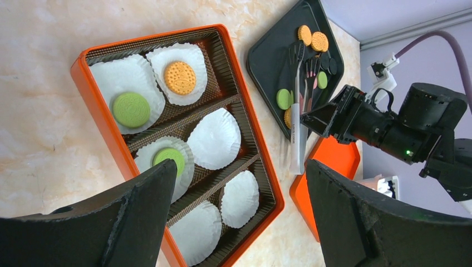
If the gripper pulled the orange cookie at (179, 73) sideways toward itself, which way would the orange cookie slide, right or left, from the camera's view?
right

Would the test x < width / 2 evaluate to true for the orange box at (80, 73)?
yes

